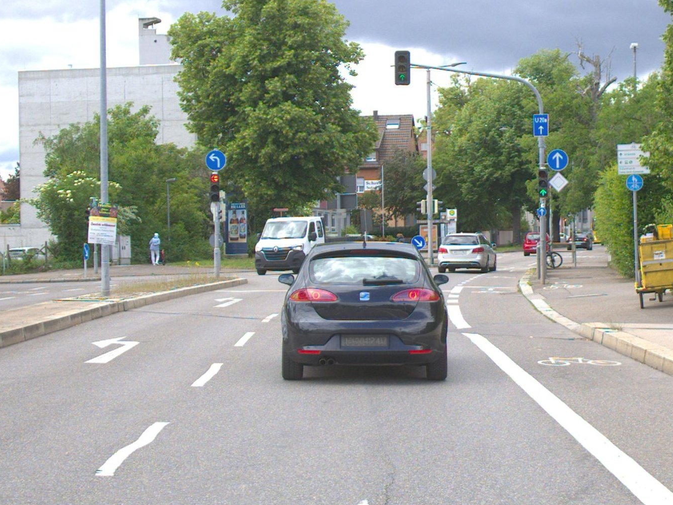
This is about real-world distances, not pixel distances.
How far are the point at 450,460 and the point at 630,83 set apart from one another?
173ft

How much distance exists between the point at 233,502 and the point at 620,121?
5193 cm

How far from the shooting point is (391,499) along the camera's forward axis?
33.3 feet

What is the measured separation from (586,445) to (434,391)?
451cm

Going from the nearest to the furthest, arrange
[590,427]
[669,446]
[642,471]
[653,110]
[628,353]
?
[642,471], [669,446], [590,427], [628,353], [653,110]

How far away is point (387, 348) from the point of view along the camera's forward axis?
55.1 feet

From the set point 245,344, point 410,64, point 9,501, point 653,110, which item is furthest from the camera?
point 653,110

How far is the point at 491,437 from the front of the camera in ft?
43.6

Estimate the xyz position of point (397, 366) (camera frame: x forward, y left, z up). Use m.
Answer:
(16.74, -0.60, -1.10)

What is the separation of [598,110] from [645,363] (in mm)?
42773

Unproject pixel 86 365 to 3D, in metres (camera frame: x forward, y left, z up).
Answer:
(20.11, 2.92, -1.31)

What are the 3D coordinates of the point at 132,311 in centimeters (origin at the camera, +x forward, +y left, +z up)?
(3215, 381, -109)

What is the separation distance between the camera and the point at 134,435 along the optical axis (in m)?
13.3

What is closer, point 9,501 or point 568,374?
point 9,501

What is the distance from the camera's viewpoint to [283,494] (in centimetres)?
1029

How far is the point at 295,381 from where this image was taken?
17.7 meters

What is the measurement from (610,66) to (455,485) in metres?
54.5

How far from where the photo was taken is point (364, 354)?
16.7 m

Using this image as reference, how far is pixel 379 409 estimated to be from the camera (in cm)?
1548

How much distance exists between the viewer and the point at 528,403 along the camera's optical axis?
15.9 meters

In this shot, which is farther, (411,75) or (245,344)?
(411,75)

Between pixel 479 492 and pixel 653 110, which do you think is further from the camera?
pixel 653 110

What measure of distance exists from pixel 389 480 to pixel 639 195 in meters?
33.6
